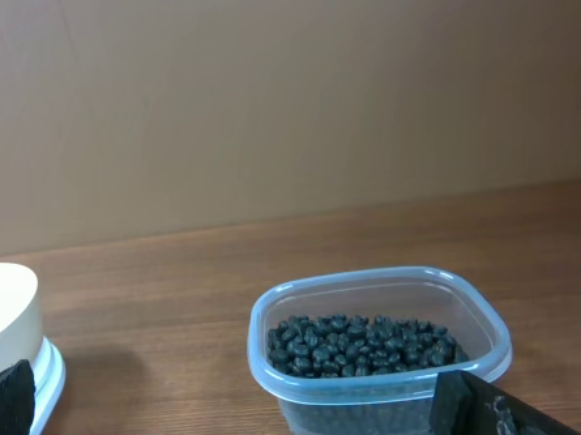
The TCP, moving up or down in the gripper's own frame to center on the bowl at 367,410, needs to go 13 cm down.
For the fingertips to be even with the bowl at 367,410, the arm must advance 11 cm.
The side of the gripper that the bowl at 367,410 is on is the right.
